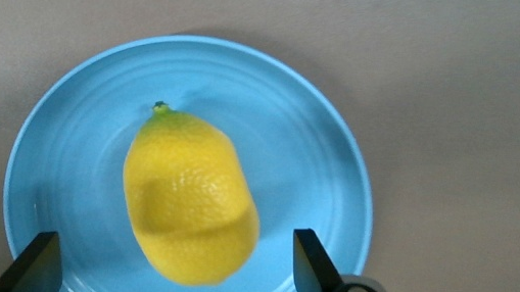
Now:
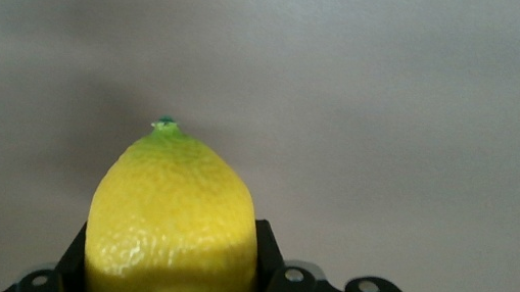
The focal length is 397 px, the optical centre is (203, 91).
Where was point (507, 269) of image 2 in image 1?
out of view
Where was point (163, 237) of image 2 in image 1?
moved
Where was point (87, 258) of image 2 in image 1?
on the gripper
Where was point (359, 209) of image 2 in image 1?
out of view
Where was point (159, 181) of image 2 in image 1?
moved
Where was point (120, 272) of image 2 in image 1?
moved
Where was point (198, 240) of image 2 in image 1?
moved
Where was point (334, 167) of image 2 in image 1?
out of view
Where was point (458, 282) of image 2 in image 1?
out of view
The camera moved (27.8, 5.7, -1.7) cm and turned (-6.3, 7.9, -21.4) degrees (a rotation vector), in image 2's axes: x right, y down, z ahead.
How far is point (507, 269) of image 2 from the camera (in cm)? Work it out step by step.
Match in image 1: out of view, so can't triangulate
Depth ≈ 29.0 cm
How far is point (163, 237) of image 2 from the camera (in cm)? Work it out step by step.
Match in image 1: it moved, so can't triangulate
Depth ≈ 10.9 cm
